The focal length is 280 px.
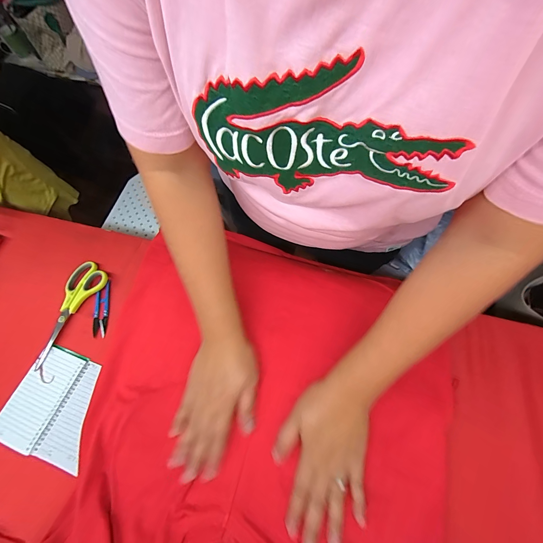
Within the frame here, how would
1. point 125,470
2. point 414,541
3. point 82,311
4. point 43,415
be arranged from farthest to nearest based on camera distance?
1. point 82,311
2. point 43,415
3. point 125,470
4. point 414,541

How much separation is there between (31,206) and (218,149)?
2.820 feet

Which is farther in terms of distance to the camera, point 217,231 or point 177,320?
point 177,320

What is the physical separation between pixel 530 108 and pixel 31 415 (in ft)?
2.094

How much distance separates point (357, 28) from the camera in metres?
0.153

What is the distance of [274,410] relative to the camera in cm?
37.7

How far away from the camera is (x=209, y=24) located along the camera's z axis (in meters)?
0.168

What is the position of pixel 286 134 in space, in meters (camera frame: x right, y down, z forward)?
(0.012, -0.104, 0.212)

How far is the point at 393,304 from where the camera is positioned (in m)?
0.321

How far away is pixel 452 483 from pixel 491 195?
35.5cm

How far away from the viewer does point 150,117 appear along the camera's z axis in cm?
25.6

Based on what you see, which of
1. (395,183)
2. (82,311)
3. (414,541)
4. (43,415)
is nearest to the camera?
(395,183)

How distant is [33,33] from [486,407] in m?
1.767

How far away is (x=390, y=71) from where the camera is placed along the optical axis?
16.6cm

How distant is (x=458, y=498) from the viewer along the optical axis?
0.345m

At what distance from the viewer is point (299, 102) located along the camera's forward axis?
0.190 meters

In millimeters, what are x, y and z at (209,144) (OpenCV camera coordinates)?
(-54, -110, 243)

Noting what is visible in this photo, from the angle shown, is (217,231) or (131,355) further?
(131,355)

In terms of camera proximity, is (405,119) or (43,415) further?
(43,415)

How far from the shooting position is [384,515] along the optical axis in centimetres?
33.7

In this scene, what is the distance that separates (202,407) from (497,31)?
1.430ft

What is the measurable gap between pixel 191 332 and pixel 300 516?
276mm

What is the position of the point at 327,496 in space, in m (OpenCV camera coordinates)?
(0.068, 0.273, 0.341)
